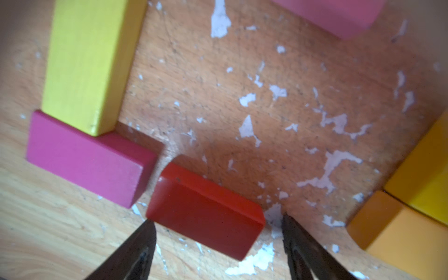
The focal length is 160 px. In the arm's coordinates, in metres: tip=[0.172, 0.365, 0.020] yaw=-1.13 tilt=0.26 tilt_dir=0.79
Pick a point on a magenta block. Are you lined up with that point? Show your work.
Magenta block: at (90, 157)
Going straight down, the gripper lands at: (220, 226)
Offset right in the image ~ -0.065 m
Offset up in the image ~ 0.042 m
Image right, in the arm's axes = (cos(yaw), sin(yaw)) = (cos(-1.13), sin(-1.13)) = (0.427, -0.904)
Image up, in the arm's axes = (-sin(yaw), cos(yaw)) = (0.904, 0.427)
Move = offset right * image right + offset up * image up = -0.065 * (0.427, -0.904) + 0.042 * (0.904, 0.427) = (0.010, 0.077) m
New position = tip + move = (0.172, 0.365) + (0.010, 0.077) = (0.182, 0.442) m
Distance to move = sqrt(0.010**2 + 0.077**2) = 0.078 m
Lined up (within 0.02 m)? 0.078 >= 0.02, so no
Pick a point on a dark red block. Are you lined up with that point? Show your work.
Dark red block: at (206, 211)
Going straight down, the gripper lands at: (220, 226)
Offset right in the image ~ -0.007 m
Offset up in the image ~ 0.016 m
Image right, in the arm's axes = (cos(yaw), sin(yaw)) = (cos(-1.13), sin(-1.13)) = (0.427, -0.904)
Image up, in the arm's axes = (-sin(yaw), cos(yaw)) = (0.904, 0.427)
Move = offset right * image right + offset up * image up = -0.007 * (0.427, -0.904) + 0.016 * (0.904, 0.427) = (0.011, 0.013) m
New position = tip + move = (0.172, 0.365) + (0.011, 0.013) = (0.183, 0.378) m
Distance to move = sqrt(0.011**2 + 0.013**2) = 0.017 m
Lined up (within 0.02 m)? 0.017 < 0.02, so yes
